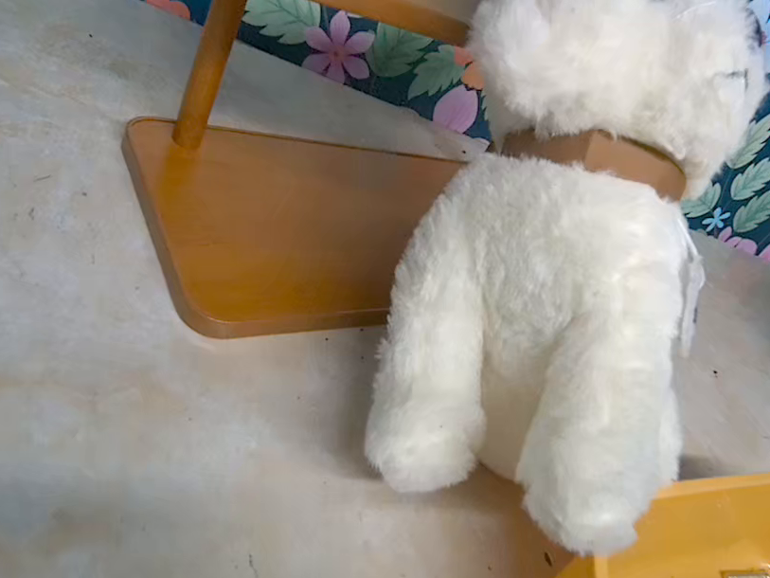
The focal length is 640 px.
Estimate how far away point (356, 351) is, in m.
0.319
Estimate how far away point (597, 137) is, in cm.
24.1
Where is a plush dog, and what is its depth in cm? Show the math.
Location: (551, 266)
Endpoints: (442, 193), (695, 253)
Apparent span = √((695 - 442)² + (253 - 193)²) = 260 px
Actual span ≈ 10.1 cm
Depth = focal length · actual span / apparent span = 640 · 10.1 / 260 = 24.9 cm
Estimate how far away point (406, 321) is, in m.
0.255
